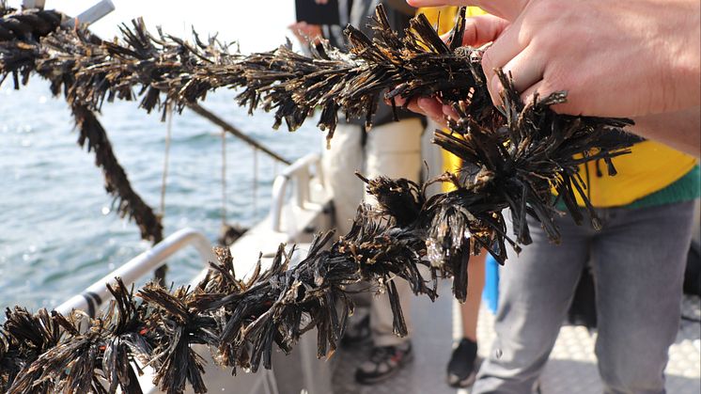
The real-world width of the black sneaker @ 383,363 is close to 0.4 feet.
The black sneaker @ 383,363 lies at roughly 9.8 feet from the camera.
